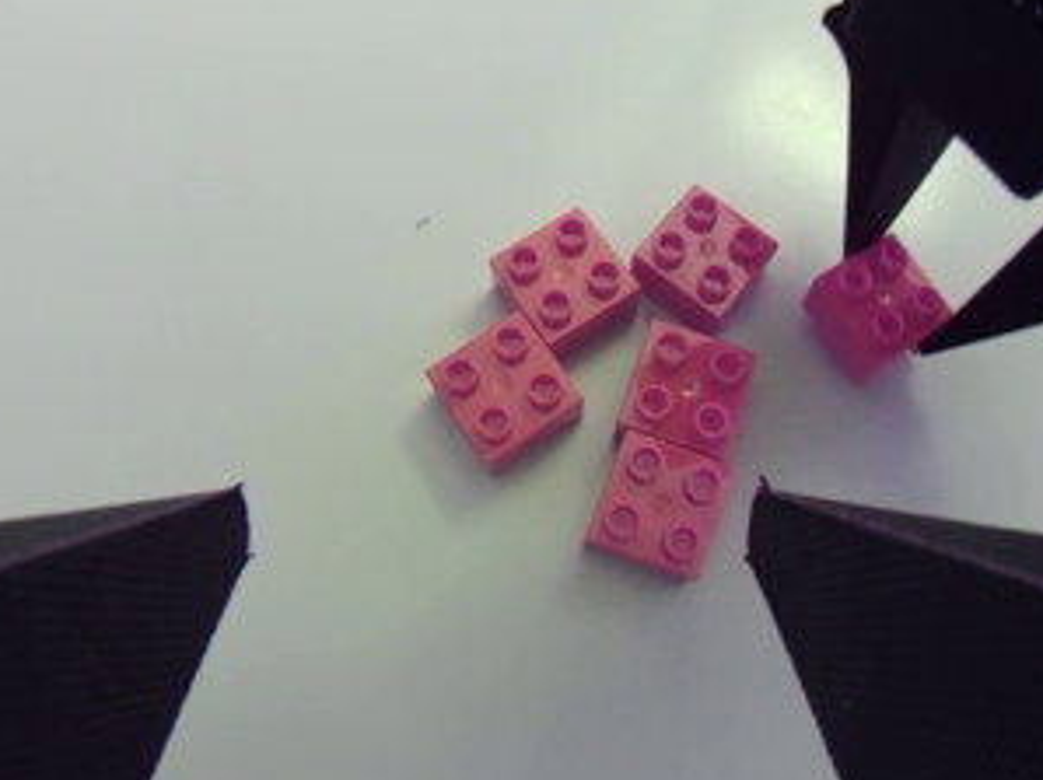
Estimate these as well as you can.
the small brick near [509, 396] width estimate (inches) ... 1.2
